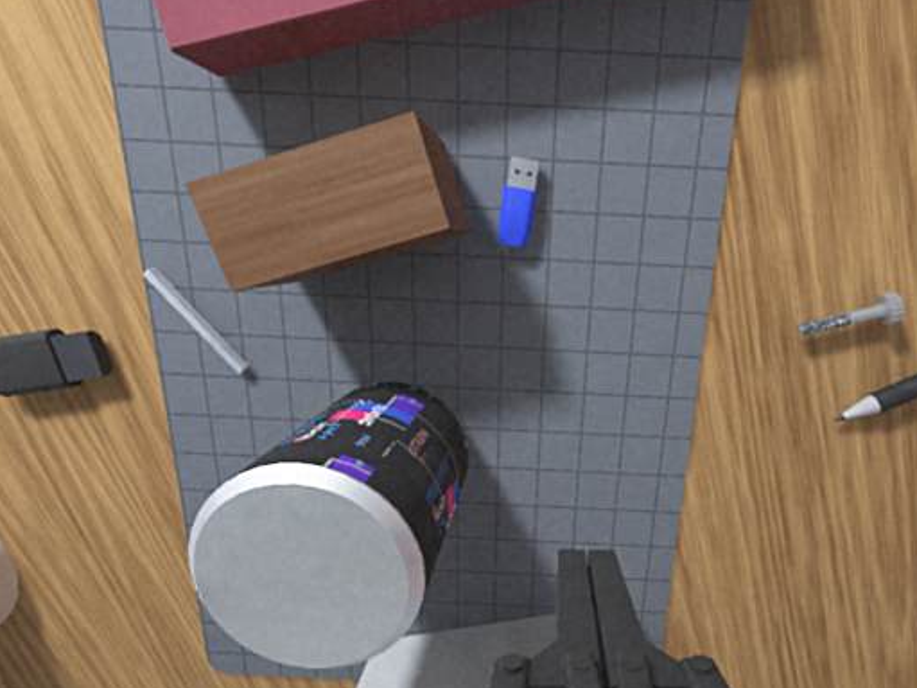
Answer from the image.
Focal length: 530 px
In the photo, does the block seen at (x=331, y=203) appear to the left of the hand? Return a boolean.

True

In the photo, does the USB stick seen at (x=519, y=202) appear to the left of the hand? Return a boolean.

True

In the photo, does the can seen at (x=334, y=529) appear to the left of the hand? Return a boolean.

True

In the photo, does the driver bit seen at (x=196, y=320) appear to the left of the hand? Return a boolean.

True

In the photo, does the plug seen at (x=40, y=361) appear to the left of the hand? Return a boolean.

True

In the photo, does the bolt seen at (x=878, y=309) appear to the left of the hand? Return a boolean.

False

